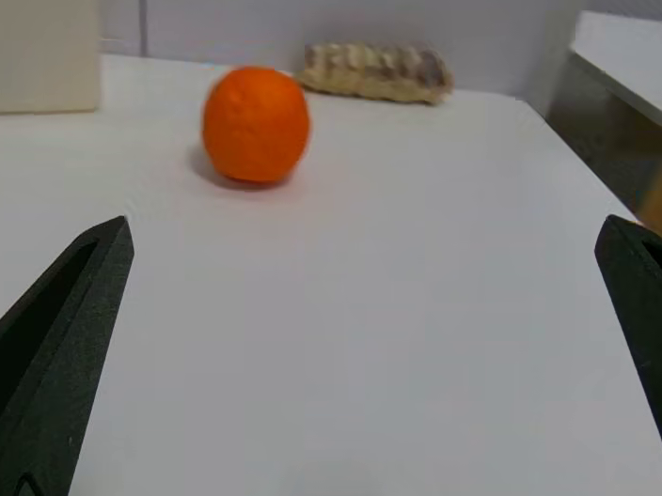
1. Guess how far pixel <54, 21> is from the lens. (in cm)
around 43.9 cm
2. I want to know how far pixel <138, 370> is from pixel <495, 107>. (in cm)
around 48.1 cm
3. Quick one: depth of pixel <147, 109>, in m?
around 0.507 m
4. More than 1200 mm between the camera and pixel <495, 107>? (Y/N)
N
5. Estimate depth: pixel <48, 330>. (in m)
around 0.090 m
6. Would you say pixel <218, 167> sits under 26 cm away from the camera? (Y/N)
N
